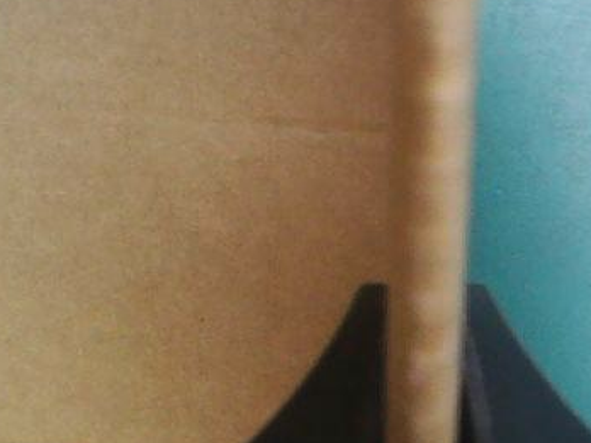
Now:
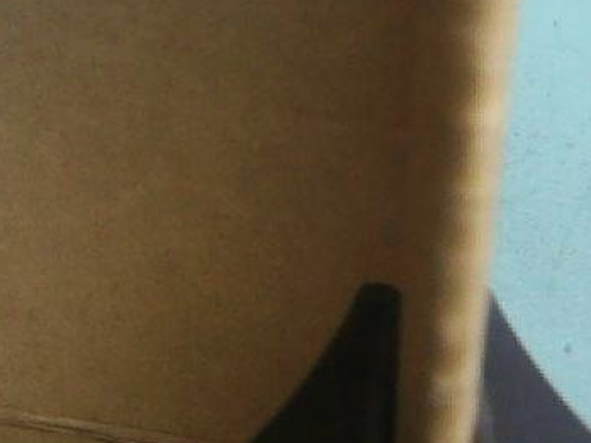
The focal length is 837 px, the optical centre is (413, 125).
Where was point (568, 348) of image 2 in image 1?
out of view
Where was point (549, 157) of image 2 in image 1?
out of view
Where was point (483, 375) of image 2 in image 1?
on the gripper
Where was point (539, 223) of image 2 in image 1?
out of view
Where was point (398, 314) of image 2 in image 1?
on the gripper
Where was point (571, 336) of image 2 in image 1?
out of view
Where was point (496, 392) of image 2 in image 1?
on the gripper
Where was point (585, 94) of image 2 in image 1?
out of view
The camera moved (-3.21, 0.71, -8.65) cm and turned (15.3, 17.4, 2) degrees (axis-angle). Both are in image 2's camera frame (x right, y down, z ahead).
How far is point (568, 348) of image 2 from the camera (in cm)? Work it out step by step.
Match in image 1: out of view, so can't triangulate
Estimated depth: about 40.0 cm
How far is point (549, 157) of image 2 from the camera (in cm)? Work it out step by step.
Match in image 1: out of view, so can't triangulate
Estimated depth: about 42.9 cm
